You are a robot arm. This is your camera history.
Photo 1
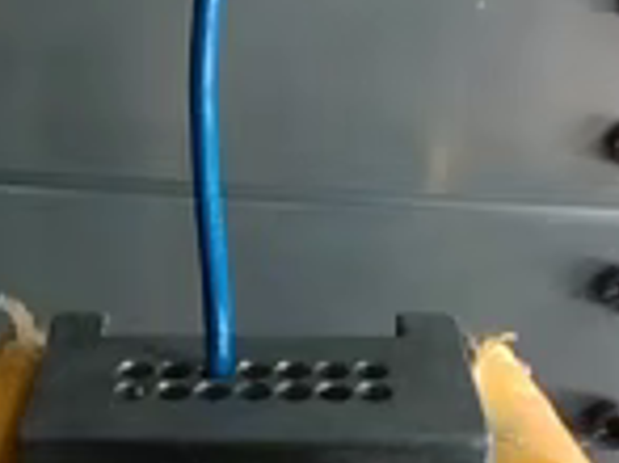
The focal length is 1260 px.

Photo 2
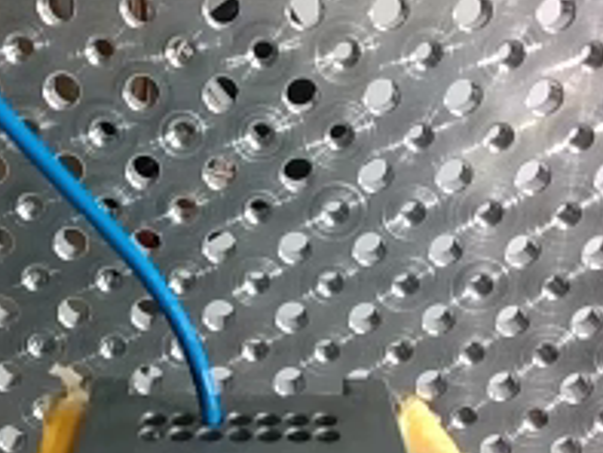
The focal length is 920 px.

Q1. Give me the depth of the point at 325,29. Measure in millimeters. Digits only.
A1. 231

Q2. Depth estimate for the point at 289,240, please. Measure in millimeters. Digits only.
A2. 246

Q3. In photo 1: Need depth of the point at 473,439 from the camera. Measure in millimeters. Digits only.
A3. 113

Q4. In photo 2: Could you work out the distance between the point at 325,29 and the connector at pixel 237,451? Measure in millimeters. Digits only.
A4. 138

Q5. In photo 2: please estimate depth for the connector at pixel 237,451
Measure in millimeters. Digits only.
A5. 118

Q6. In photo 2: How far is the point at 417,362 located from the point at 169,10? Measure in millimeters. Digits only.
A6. 115

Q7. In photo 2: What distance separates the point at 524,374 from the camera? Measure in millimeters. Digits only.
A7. 262

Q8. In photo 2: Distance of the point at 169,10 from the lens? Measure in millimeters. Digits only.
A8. 227

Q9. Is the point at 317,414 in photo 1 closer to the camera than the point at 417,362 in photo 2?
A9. Yes.

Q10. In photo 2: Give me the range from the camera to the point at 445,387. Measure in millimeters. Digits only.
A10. 262

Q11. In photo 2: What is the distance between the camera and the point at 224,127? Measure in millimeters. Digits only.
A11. 236

